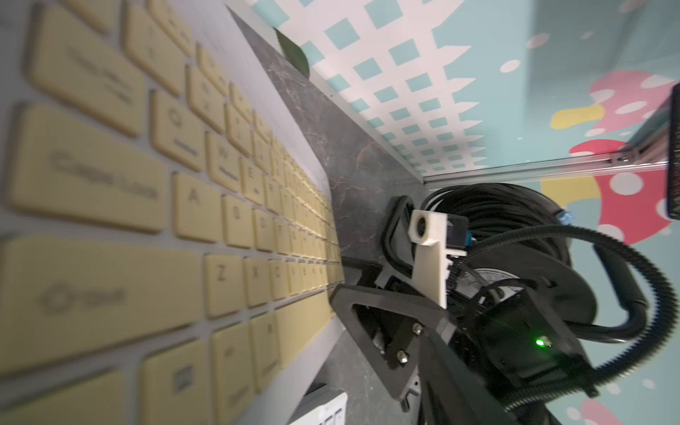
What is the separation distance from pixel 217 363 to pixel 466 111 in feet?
1.51

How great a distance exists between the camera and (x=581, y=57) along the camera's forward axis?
29.6 centimetres

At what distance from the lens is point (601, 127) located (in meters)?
0.45

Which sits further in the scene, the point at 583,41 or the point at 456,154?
the point at 456,154

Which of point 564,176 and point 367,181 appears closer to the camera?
point 367,181

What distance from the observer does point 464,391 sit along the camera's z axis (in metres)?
0.07

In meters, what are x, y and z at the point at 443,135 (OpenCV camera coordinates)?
(0.202, -0.133, 0.479)

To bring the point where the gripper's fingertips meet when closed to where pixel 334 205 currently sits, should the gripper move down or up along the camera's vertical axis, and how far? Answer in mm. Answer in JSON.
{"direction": "up", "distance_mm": 51}

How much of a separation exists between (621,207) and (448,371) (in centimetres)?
76.8

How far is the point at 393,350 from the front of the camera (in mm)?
179

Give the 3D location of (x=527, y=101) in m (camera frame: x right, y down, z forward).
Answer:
(0.295, -0.157, 0.379)

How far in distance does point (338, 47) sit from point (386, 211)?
10.49 inches

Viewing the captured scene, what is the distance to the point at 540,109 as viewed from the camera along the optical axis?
15.74 inches

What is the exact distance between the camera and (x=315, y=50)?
27.6 centimetres

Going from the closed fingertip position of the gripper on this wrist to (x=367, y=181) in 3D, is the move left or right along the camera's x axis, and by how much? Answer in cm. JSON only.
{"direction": "right", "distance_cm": 4.2}

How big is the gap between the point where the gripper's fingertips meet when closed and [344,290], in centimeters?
9.2

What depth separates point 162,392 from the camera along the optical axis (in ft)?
0.17

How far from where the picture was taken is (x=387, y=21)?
24.5 centimetres

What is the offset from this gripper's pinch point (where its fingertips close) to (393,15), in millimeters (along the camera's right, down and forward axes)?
(51, -230, 144)

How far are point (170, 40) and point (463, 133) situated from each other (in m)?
0.50

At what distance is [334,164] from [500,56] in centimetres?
24.1

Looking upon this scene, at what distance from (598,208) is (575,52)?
457 millimetres

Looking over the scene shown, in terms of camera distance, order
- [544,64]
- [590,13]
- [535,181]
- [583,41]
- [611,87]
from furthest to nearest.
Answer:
[535,181], [611,87], [544,64], [583,41], [590,13]

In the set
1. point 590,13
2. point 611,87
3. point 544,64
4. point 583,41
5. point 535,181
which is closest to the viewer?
point 590,13

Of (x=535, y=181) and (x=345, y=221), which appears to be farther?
(x=535, y=181)

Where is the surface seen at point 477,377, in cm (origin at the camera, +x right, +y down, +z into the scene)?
(3.9, 4.7, 6.9)

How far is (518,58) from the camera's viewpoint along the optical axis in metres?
0.30
